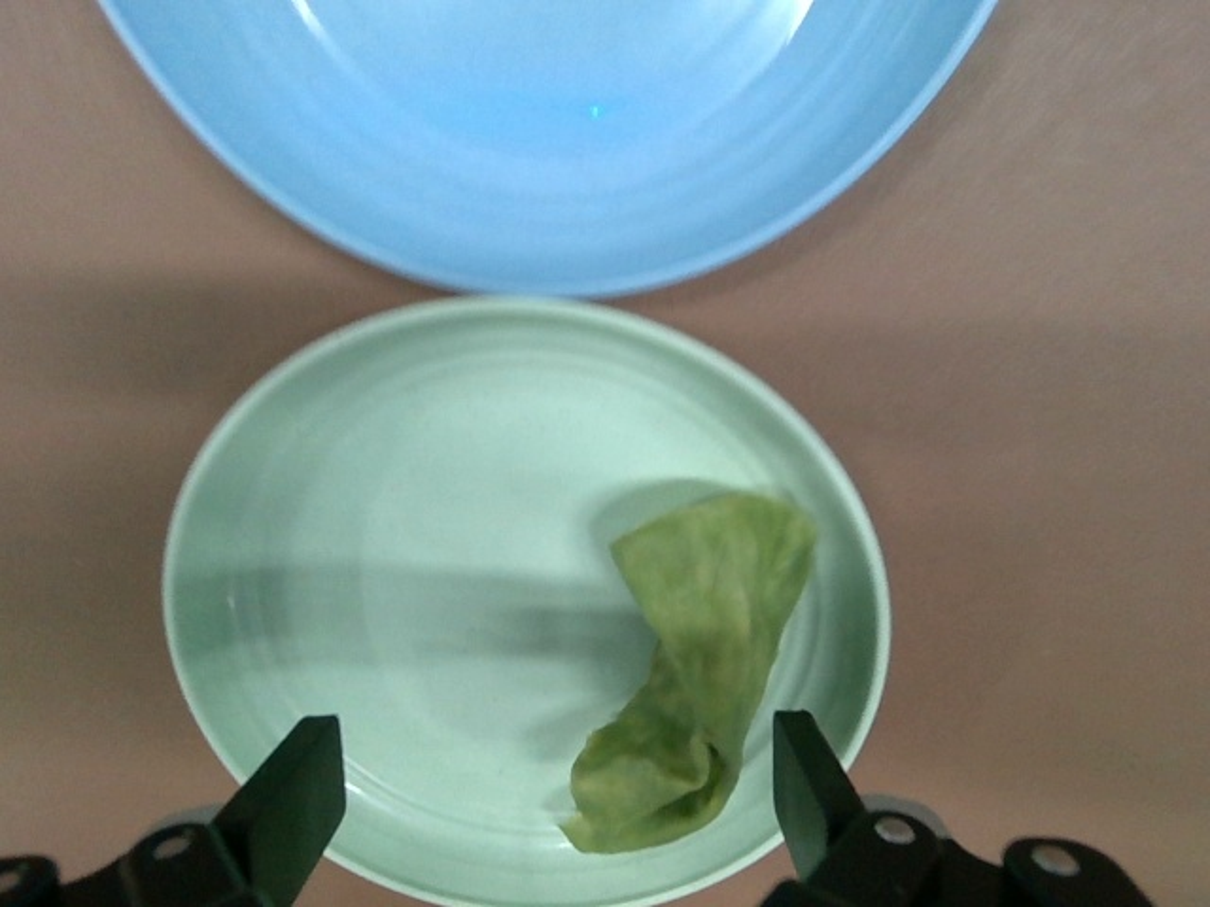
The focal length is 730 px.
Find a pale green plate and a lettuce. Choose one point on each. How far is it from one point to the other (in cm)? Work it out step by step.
Pale green plate: at (435, 548), depth ≈ 21.6 cm
Lettuce: at (696, 662), depth ≈ 19.7 cm
Difference in the image plane ≈ 8.0 cm
Depth difference = 21.6 − 19.7 = 1.9 cm
Straight-line distance = √(difference in the image plane² + depth difference²) = √(8.0² + 1.9²) = 8.2 cm
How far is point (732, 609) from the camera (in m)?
0.195
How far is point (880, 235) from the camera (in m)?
0.183
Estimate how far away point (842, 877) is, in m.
0.092
